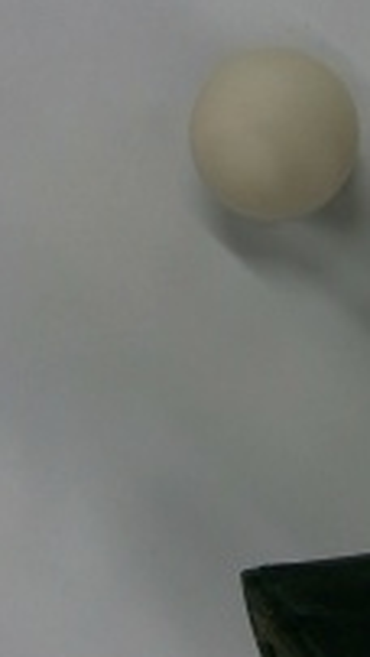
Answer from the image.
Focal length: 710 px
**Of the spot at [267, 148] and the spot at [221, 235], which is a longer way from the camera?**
The spot at [221, 235]

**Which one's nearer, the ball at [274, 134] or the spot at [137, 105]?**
The ball at [274, 134]

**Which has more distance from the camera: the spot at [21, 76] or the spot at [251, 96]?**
The spot at [21, 76]

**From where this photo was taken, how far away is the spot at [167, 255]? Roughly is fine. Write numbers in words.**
Eight inches

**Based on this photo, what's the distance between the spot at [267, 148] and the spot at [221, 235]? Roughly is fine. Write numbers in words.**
Two inches

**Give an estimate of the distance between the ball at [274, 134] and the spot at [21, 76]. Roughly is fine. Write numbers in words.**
Four inches

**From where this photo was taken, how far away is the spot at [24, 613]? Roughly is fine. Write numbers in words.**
Eight inches

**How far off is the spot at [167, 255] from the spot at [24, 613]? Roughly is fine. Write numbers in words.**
Four inches

